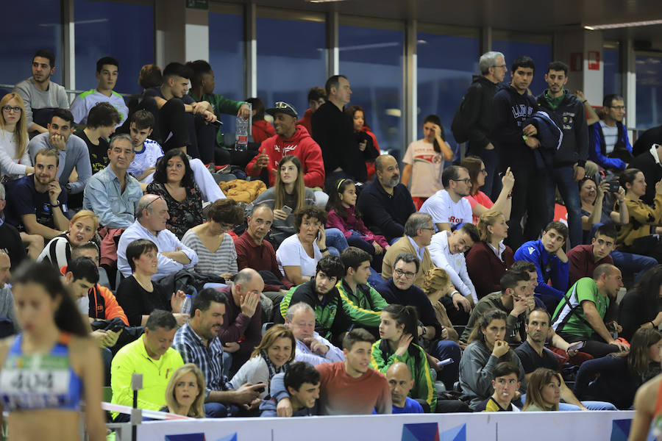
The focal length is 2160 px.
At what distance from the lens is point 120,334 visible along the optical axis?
46.2ft

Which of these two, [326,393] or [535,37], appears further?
[535,37]

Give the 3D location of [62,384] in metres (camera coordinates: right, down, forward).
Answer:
(-0.94, 0.57, 7.56)

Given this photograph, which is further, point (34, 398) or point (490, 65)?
point (490, 65)

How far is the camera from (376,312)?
653 inches

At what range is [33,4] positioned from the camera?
25937 millimetres

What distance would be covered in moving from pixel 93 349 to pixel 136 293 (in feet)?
24.0

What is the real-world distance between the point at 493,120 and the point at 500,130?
0.14m

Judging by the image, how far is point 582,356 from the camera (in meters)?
18.0

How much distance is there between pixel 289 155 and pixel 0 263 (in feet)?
18.6

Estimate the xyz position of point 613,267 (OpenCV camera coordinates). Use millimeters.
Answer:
(2477, 409, 18875)

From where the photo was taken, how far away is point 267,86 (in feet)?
97.6

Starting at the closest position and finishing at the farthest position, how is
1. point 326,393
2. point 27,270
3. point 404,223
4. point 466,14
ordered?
point 27,270, point 326,393, point 404,223, point 466,14

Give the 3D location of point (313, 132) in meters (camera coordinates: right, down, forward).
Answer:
(-0.18, -0.93, 22.78)

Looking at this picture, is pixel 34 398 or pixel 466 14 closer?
pixel 34 398

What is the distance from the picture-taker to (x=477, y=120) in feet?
78.5

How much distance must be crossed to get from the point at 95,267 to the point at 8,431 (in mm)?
6516

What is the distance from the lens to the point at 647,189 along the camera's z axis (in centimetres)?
2453

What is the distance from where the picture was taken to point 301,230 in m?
17.9

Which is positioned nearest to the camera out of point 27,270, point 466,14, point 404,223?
point 27,270

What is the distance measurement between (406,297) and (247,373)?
11.5 feet

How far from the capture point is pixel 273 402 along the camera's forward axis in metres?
13.3

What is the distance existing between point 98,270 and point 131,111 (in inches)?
285
